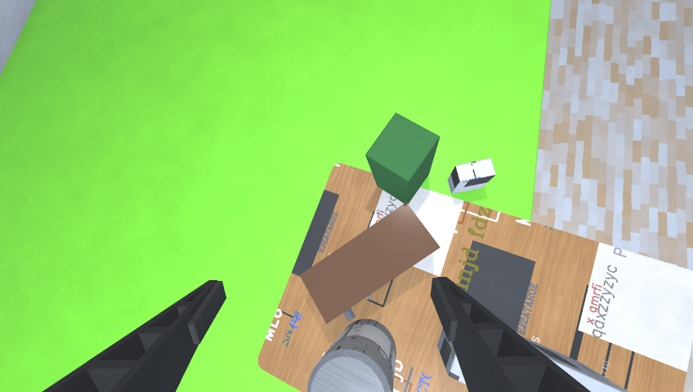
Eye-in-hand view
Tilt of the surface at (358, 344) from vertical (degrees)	0 degrees
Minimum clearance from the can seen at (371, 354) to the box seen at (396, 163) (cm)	14cm
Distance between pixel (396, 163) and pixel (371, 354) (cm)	16cm
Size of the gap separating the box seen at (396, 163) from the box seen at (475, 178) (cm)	2cm
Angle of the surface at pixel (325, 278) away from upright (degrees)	90 degrees
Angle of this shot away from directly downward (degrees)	17 degrees
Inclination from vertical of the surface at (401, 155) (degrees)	90 degrees
